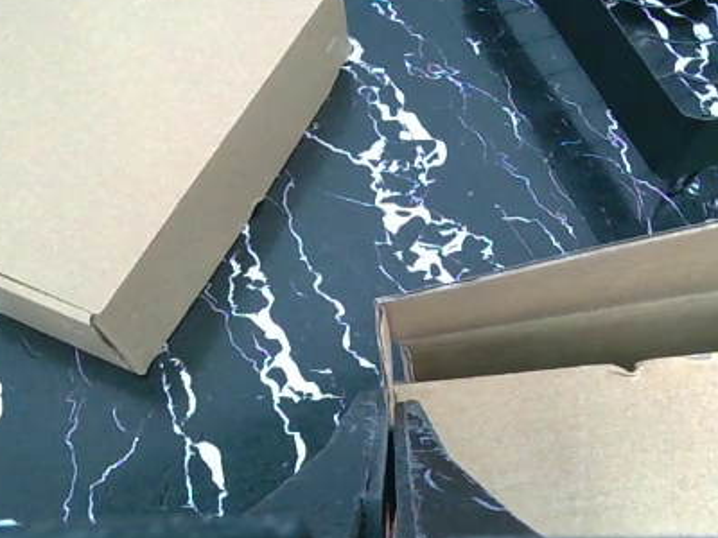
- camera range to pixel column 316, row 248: 16in
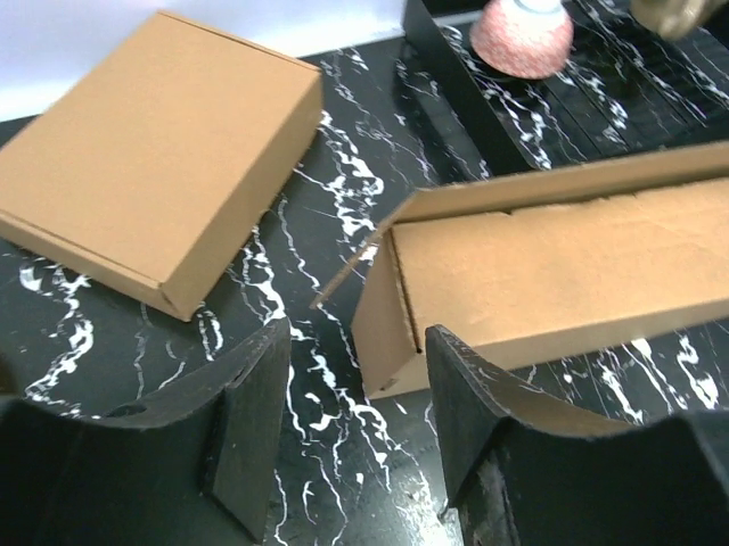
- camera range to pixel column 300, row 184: 17in
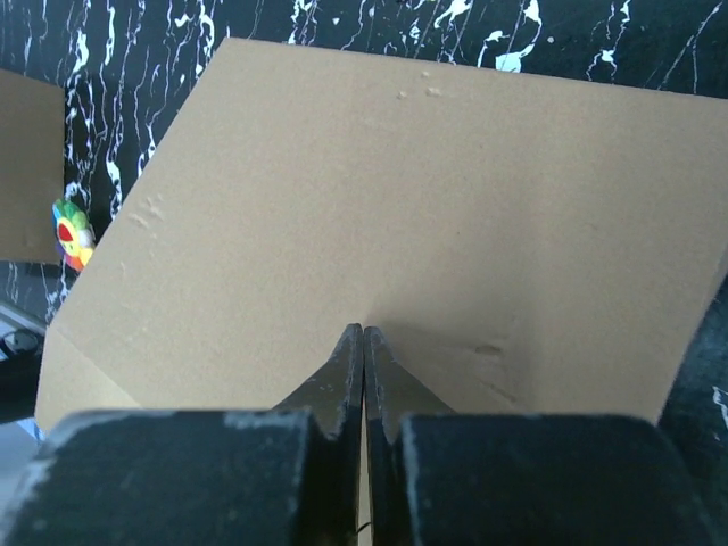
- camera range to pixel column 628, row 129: 6in
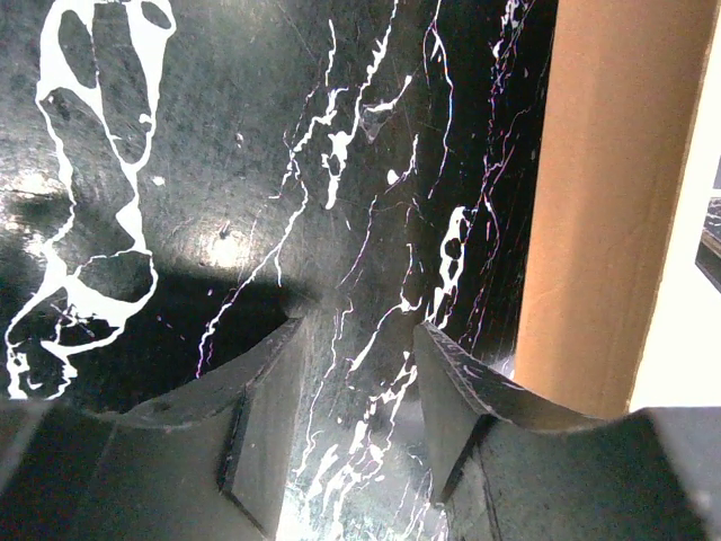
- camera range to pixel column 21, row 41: 3in
